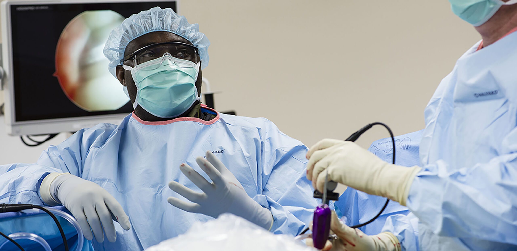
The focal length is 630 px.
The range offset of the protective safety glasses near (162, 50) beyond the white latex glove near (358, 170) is 34.3 cm.
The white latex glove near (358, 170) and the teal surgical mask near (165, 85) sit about 50.1 cm from each other.
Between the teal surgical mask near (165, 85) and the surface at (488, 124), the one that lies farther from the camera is the teal surgical mask near (165, 85).
